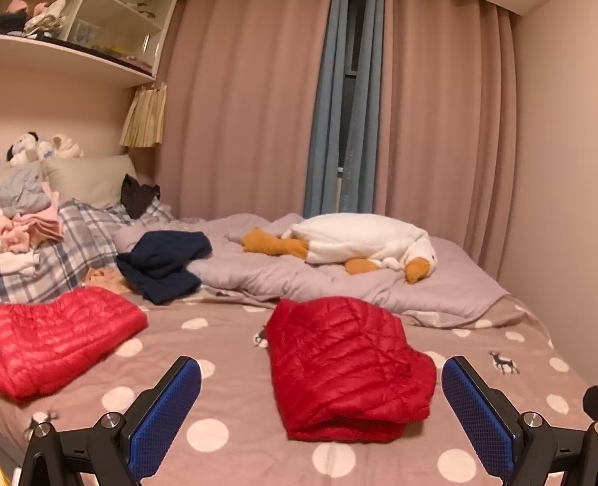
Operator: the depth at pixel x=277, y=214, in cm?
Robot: 169.7cm
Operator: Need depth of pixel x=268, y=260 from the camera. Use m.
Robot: 1.014m
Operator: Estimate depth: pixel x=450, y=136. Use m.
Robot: 1.414m
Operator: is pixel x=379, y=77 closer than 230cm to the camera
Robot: Yes
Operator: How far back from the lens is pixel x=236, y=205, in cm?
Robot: 172.1cm
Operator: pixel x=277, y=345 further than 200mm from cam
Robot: Yes
